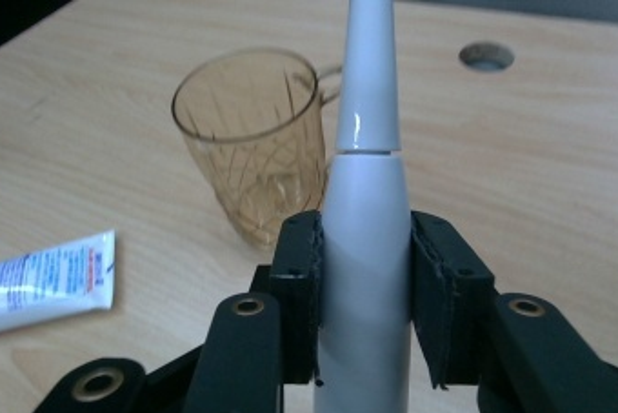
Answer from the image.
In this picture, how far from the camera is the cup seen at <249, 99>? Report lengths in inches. ~9.5 in.
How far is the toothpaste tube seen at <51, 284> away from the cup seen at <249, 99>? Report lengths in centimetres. ~16.7 cm.
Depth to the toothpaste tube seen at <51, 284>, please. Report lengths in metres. ~0.241 m.
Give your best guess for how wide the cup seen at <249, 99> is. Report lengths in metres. ~0.079 m.
